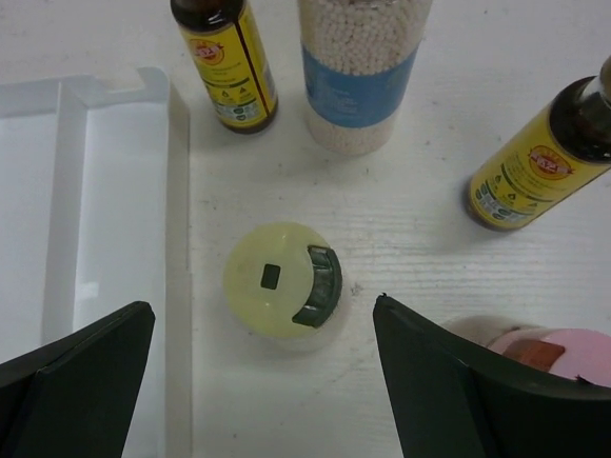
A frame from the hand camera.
distance from camera to the white tray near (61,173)? Round it. Answer in a sentence.
The white tray appears at a camera distance of 28cm.
How far should the hand move laterally to line up with the white tray? Round it. Answer in a sentence.
In the left-right direction, the white tray is displaced from the claw by 14cm left.
